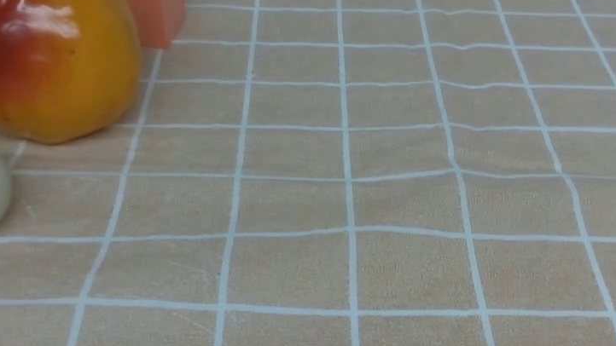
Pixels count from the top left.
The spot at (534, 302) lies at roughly 27.6 cm from the camera.
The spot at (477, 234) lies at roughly 30.5 cm from the camera.
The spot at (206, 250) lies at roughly 29.8 cm from the camera.
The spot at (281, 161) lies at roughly 34.3 cm from the camera.
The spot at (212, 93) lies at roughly 38.6 cm from the camera.
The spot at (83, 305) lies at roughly 27.6 cm from the camera.
